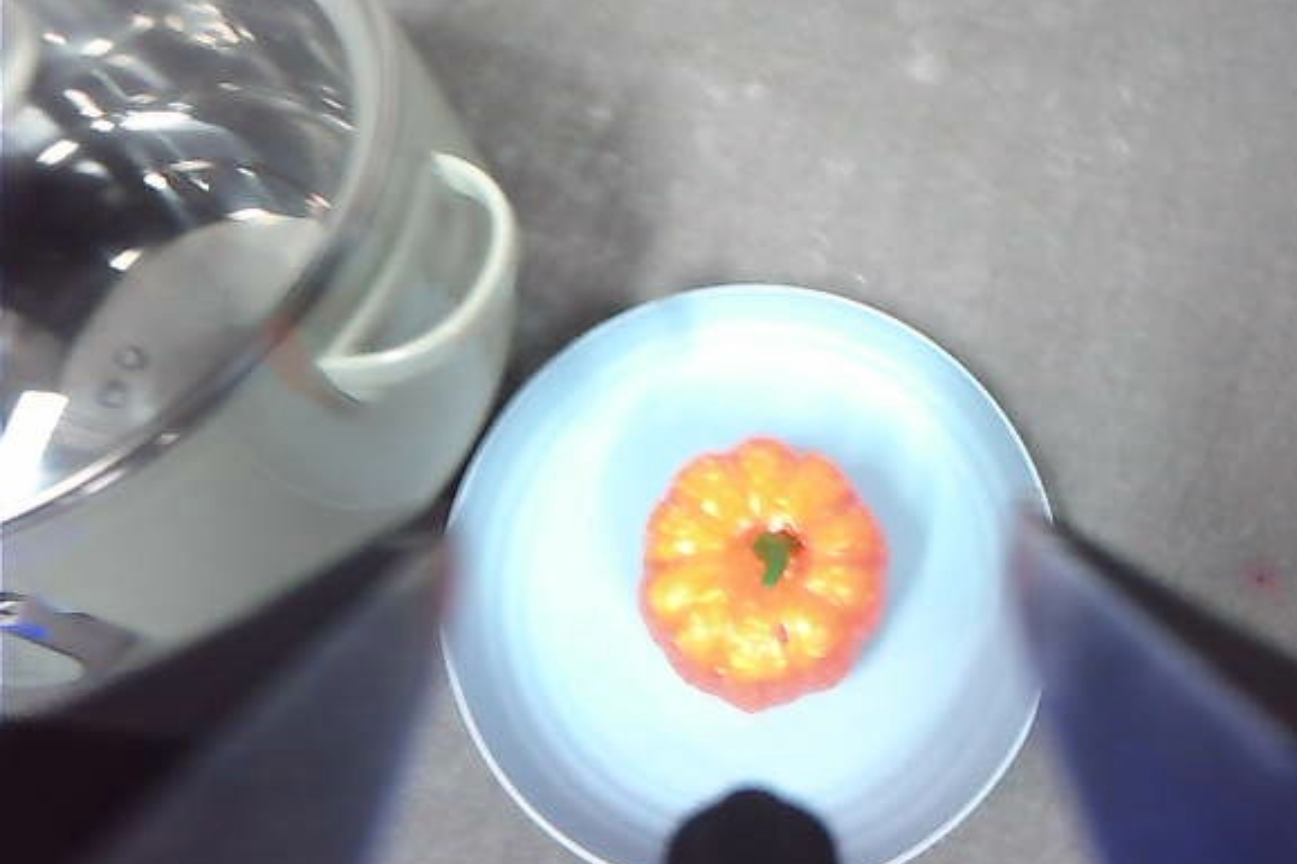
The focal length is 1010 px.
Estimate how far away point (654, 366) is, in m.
0.37
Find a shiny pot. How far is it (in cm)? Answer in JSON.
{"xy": [261, 241], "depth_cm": 40.2}
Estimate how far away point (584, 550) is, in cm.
35.3
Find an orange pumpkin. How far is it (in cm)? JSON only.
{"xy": [766, 559], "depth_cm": 29.0}
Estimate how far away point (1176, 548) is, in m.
0.34
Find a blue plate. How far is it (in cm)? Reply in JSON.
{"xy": [586, 723], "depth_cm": 32.7}
